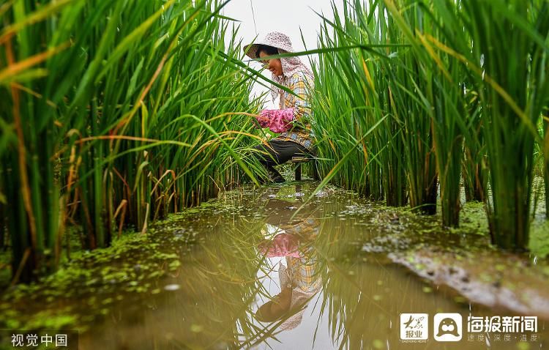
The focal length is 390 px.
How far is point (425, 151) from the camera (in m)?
1.323
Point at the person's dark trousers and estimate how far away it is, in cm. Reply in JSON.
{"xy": [279, 155], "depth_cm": 295.6}
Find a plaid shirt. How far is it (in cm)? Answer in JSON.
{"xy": [299, 111], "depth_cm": 317.7}
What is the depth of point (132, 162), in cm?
123.8
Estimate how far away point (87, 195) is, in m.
1.101
